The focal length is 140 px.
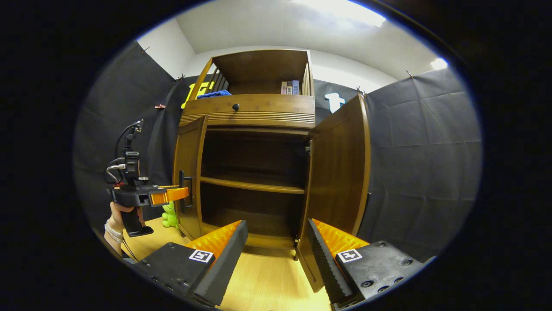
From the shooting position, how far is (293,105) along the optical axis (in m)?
0.462

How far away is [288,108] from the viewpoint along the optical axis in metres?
0.462

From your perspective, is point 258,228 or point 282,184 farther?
point 258,228

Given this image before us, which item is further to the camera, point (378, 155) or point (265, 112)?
point (378, 155)

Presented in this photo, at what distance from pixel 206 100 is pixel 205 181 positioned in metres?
0.380

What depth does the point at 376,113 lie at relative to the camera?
2.945 ft

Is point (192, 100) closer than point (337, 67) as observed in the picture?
Yes

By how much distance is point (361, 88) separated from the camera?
1086 mm

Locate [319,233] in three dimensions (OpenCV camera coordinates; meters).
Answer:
(0.039, 0.078, 0.106)

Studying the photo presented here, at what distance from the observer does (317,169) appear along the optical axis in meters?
0.362

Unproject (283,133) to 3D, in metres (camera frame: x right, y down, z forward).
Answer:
(0.022, -0.101, 0.472)

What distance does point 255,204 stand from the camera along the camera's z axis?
32.47 inches

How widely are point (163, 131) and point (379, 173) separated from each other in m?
1.796

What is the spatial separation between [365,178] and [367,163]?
23mm

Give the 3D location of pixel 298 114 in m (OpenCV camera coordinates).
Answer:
(0.074, -0.176, 0.455)

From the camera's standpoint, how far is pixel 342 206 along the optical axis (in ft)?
0.658

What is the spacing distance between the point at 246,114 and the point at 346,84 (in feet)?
4.113

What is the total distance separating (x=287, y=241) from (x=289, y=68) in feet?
3.612

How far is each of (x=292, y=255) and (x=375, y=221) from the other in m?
0.733

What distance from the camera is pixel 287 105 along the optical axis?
46.4 cm

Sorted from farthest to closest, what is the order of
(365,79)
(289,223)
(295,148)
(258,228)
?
(365,79) → (295,148) → (289,223) → (258,228)

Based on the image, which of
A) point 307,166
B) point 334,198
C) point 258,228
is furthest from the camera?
point 258,228

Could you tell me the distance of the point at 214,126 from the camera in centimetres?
48.0
